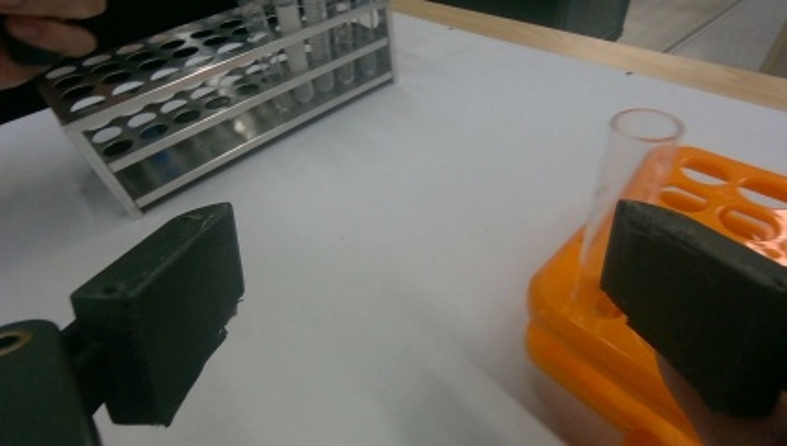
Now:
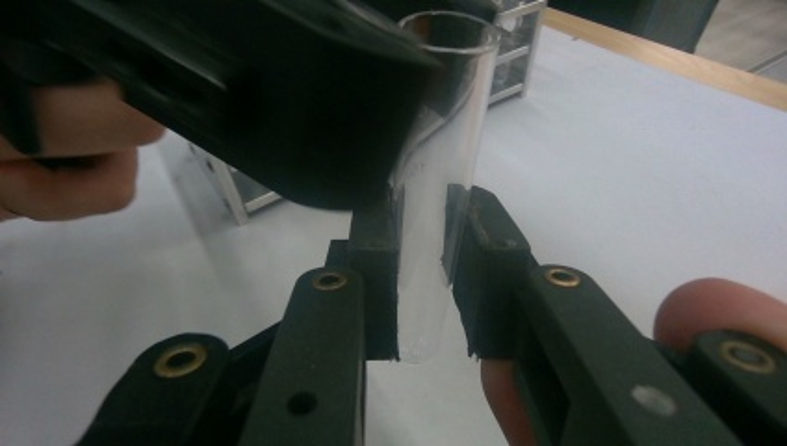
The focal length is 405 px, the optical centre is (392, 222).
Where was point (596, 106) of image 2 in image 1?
[458, 83]
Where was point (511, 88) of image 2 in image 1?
[381, 76]
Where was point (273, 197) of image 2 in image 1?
[162, 192]
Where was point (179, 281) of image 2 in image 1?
[77, 270]
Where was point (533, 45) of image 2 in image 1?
[390, 36]
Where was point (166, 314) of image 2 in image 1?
[63, 297]
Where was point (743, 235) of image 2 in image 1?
[555, 168]
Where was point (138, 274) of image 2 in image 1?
[41, 270]
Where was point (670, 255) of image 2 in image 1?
[493, 192]
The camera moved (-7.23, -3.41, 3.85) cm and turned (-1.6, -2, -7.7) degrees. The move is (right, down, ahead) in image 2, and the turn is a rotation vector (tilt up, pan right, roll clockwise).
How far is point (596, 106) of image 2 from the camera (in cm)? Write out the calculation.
In image 1: (458, 83)
Lens distortion: small
Corrected for the turn = (458, 83) rotated by (1.6, 2, 7.7) degrees = (492, 80)
Parallax in x = 492 - 596 = -104 px
Pixels from centre = 492 - 392 = 100 px
Depth = (focal length * move right - pixels from centre * move ahead) / parallax = (405 * (-7.23) - 100 * 3.85) / (-104) = (-2928.15 - 385) / (-104) = -3313.15 / (-104) = 31.9 cm
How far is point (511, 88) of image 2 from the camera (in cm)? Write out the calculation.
In image 1: (381, 76)
Lens distortion: small
Corrected for the turn = (381, 76) rotated by (1.6, 2, 7.7) degrees = (416, 64)
Parallax in x = 416 - 511 = -95 px
Pixels from centre = 416 - 392 = 24 px
Depth = (focal length * move right - pixels from centre * move ahead) / parallax = (405 * (-7.23) - 24 * 3.85) / (-95) = (-2928.15 - 92.4) / (-95) = -3020.55 / (-95) = 31.8 cm
